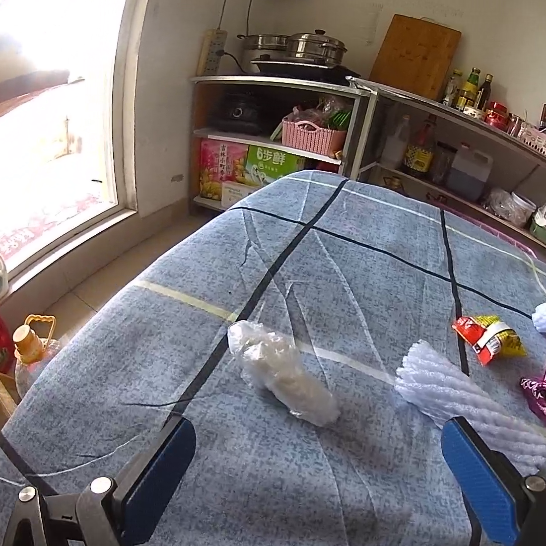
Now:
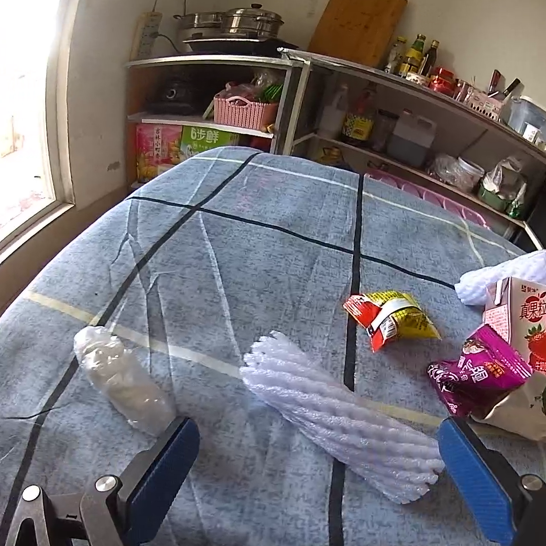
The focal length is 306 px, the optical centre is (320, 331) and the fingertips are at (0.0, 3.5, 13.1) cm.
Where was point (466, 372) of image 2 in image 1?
out of view
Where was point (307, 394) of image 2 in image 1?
[457, 390]
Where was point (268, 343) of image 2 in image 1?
[419, 349]
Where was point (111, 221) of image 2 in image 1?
[226, 226]
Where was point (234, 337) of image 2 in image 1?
[373, 345]
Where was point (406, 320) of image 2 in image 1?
[507, 340]
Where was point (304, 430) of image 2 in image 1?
[441, 424]
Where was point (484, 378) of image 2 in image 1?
out of view
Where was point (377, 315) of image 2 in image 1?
[483, 335]
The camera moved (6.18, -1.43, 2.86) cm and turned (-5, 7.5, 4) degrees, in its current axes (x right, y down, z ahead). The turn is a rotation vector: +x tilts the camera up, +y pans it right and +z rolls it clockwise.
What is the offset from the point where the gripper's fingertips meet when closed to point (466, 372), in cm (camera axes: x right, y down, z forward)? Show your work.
Same point in image 1: out of view, so can't triangulate
Depth ≈ 16.1 cm
Right of the camera ≈ 8.5 cm
Down from the camera ≈ 2.3 cm
Offset = (right, down, depth) - fingertips = (8.5, 2.3, 16.1) - (0.0, 3.5, 13.1) = (8.5, -1.2, 3.0) cm
Between the fingers? no
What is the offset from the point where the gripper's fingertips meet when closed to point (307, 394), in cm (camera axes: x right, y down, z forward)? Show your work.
Same point in image 1: (457, 390)
Lens distortion: too large to triangulate
Depth ≈ 13.6 cm
Right of the camera = (x - centre x) × depth / focal length = (307 - 320) × 13.6 / 306 = -0.6 cm
Down from the camera = (y - centre y) × depth / focal length = (394 - 331) × 13.6 / 306 = 2.8 cm
Offset = (right, down, depth) - fingertips = (-0.6, 2.8, 13.6) - (0.0, 3.5, 13.1) = (-0.6, -0.7, 0.5) cm
Between the fingers? maybe
